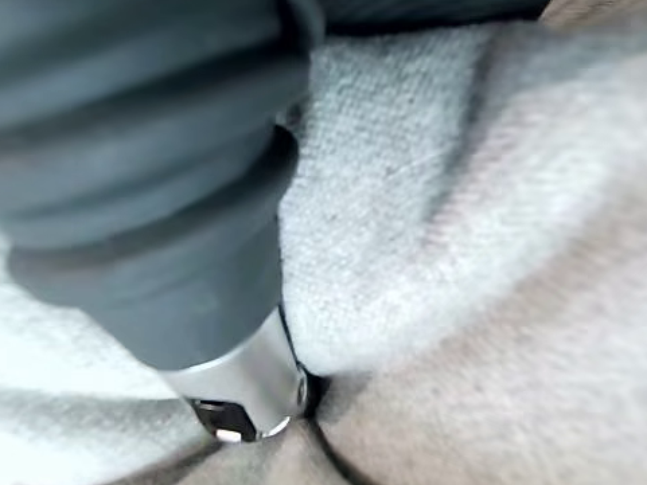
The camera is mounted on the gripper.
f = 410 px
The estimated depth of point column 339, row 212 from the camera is 64 millimeters.
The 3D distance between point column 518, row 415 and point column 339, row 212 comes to 41 millimeters.
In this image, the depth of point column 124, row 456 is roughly 81 millimeters.
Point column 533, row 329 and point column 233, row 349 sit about 46 millimeters from each other.
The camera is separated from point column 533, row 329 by 62 millimeters.
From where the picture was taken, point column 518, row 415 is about 62 millimeters away.
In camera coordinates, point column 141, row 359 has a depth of 63 millimeters.
